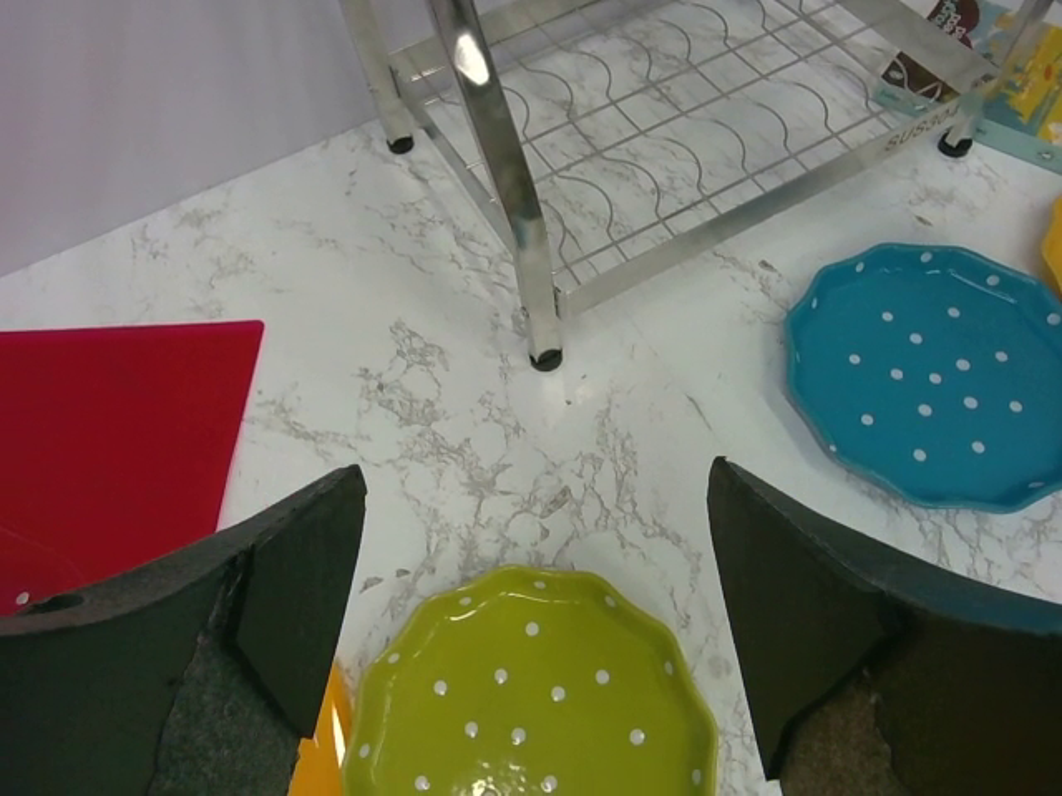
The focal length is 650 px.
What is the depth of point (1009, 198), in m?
0.495
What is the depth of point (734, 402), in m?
0.437
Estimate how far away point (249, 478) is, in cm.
44.1
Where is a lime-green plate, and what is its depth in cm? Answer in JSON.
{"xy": [525, 684], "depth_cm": 36.0}
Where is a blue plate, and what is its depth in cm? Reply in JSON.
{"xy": [926, 347], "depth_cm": 43.2}
